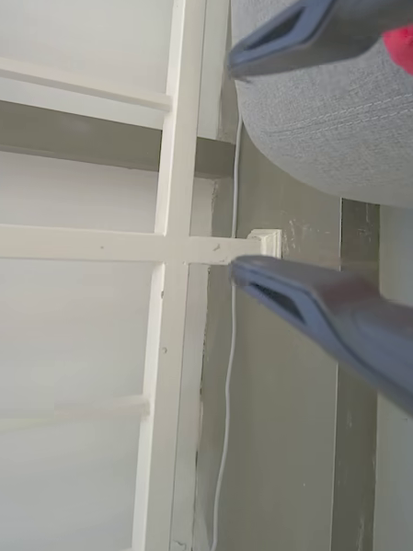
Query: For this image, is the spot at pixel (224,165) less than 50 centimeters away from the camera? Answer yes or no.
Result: no
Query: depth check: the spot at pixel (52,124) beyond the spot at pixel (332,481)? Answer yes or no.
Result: yes
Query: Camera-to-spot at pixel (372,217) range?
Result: about 59.2 centimeters
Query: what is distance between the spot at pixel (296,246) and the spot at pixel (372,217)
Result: about 11.1 centimeters
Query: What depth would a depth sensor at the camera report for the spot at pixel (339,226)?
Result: about 57.5 centimeters
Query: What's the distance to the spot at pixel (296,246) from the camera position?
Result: about 64.5 centimeters
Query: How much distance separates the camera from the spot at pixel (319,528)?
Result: about 61.9 centimeters
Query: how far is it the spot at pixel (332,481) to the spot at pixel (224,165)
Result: about 52.0 centimeters
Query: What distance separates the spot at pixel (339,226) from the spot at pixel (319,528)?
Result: about 37.4 centimeters
